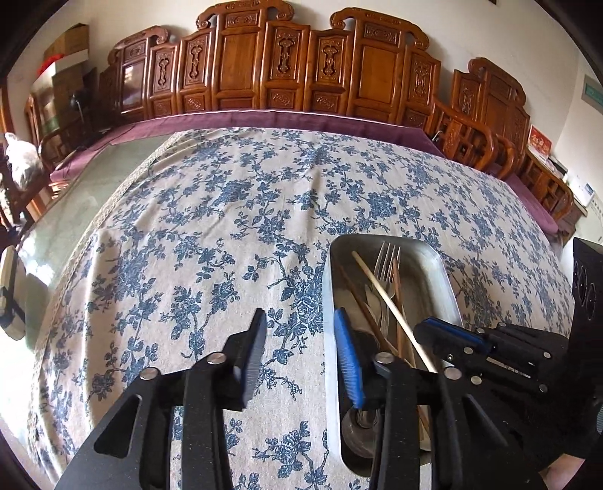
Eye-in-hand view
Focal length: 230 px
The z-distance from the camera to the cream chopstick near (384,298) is 205 mm.
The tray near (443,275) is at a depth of 201 mm.
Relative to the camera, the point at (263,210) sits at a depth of 315 mm.
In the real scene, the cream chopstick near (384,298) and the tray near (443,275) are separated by 67 mm, point to point.
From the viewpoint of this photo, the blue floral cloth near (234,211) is 308 mm away.
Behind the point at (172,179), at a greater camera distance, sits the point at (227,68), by 493 mm.
